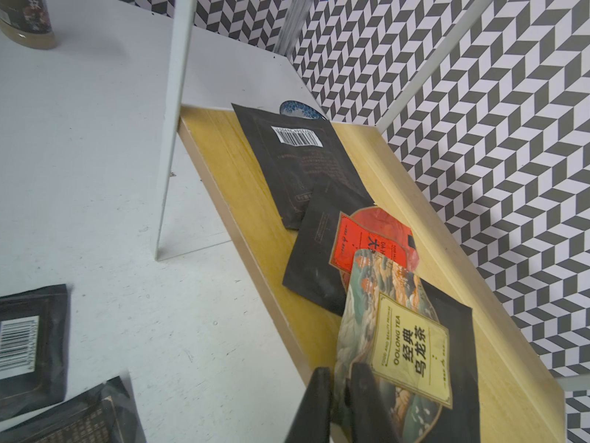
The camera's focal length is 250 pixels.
Question: Could you work out the distance between the point at <138, 133> and the point at <538, 138> in cm?
Answer: around 55.4 centimetres

Question: Depth ordering question: the point at <138, 133> in front of the point at <430, 213> relative to the camera? (yes/no)
Answer: no

Question: What's the depth to the point at <248, 388> in cm?
Answer: around 23.4 centimetres

Question: If you measured straight from the point at <585, 85> to the point at <328, 289> with a ruler, what would you get in cm?
Answer: around 45.3 centimetres

Question: Tell me if the point at <280, 299> is nearer to the camera than 20 centimetres. (yes/no)
Answer: yes

